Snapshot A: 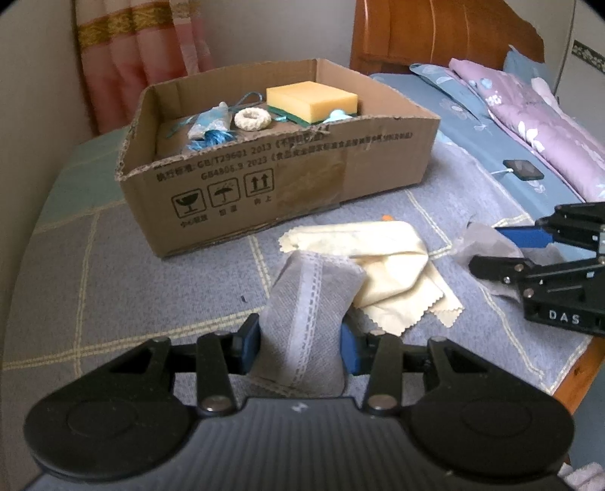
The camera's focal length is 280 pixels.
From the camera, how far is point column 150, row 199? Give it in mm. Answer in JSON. {"result_mm": 154}
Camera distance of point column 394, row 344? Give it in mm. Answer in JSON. {"result_mm": 92}
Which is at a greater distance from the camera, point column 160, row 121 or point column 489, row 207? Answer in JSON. {"result": "point column 160, row 121"}
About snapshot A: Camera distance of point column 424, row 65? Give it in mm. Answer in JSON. {"result_mm": 895}
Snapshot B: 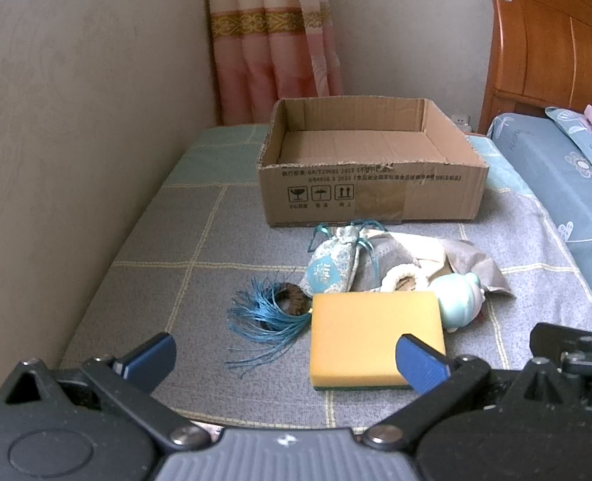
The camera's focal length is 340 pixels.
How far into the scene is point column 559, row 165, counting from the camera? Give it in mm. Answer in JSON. {"result_mm": 722}
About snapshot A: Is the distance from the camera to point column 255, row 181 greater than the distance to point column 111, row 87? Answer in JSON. {"result": false}
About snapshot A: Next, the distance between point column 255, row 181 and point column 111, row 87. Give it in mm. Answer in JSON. {"result_mm": 598}
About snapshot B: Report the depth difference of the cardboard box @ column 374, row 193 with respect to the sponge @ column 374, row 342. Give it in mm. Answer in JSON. {"result_mm": 121}
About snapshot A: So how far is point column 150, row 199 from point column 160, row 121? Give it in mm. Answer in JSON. {"result_mm": 244}
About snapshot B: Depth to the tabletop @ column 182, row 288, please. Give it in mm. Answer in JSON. {"result_mm": 320}
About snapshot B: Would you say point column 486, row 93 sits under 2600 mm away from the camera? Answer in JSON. {"result": true}
